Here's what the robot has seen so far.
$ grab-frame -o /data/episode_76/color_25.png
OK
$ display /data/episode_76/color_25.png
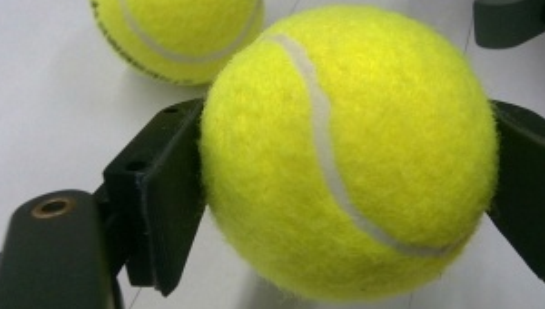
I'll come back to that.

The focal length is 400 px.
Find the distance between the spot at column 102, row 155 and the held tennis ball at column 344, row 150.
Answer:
0.137 meters.
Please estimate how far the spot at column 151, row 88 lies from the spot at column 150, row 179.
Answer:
0.123 meters.
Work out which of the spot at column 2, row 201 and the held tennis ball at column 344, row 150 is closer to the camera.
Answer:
The held tennis ball at column 344, row 150.
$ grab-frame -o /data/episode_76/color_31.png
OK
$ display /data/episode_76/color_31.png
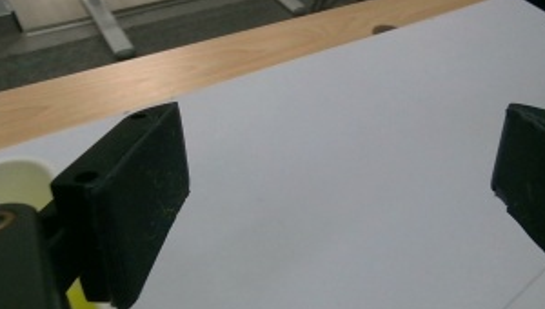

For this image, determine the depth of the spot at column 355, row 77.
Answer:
0.412 meters.
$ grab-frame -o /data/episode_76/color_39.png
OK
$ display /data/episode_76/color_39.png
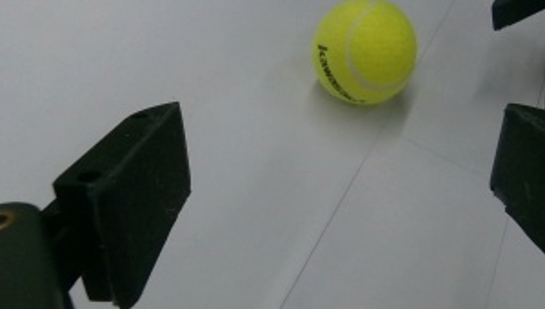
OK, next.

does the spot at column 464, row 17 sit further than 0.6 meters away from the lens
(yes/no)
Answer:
No.
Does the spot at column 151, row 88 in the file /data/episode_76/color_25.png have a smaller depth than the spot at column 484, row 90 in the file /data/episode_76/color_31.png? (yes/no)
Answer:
Yes.
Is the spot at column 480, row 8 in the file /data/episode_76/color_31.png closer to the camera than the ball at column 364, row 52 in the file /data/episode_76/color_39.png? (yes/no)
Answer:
No.
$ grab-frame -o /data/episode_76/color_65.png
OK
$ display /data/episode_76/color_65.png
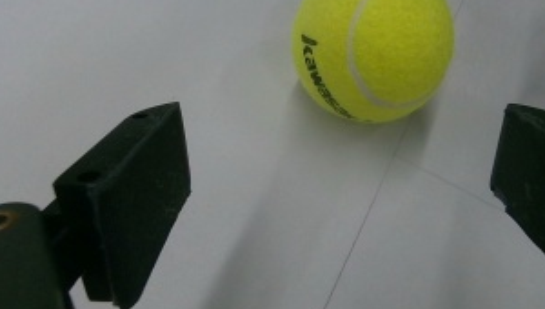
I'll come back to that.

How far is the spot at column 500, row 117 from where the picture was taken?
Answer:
0.193 meters.
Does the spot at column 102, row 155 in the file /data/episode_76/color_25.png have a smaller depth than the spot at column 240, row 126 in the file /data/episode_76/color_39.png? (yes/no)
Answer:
Yes.
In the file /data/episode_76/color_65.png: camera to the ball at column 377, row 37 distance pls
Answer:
0.134 meters.
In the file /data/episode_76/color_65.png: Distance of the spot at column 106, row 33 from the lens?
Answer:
0.200 meters.
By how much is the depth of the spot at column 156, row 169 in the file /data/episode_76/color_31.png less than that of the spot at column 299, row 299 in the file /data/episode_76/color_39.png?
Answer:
0.103 meters.
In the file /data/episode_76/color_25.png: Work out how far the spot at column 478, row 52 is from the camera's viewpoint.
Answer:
0.199 meters.
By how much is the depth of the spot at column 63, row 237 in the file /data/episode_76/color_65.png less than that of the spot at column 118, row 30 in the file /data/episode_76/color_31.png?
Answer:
1.542 meters.
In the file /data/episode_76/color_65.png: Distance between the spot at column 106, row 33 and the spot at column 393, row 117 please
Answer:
0.142 meters.
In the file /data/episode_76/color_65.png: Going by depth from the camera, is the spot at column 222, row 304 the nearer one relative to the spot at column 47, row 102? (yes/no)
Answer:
Yes.
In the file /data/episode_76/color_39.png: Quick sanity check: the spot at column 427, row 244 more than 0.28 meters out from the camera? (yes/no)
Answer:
No.
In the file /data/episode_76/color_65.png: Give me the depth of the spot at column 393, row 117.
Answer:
0.159 meters.
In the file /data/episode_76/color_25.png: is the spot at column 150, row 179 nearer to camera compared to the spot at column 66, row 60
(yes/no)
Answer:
Yes.
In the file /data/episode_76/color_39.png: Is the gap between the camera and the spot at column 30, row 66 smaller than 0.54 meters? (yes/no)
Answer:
Yes.
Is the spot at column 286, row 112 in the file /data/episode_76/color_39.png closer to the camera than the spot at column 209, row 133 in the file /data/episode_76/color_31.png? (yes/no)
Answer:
Yes.
